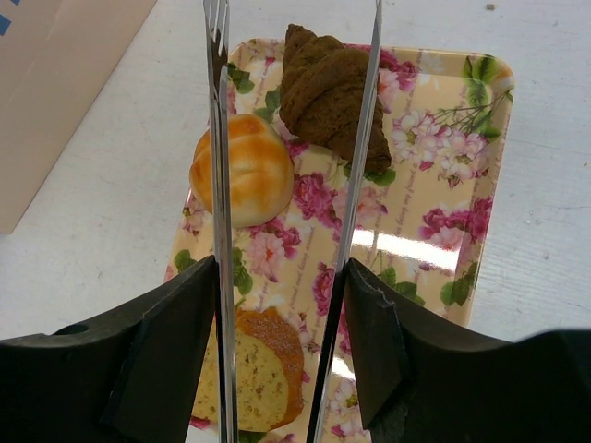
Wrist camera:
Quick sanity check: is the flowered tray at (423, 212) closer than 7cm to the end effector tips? Nope
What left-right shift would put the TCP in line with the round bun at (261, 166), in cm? 1.6 left
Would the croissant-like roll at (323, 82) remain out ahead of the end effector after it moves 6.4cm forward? Yep
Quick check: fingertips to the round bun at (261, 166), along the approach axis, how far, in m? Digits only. 0.097
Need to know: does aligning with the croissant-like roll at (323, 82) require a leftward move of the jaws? Nope
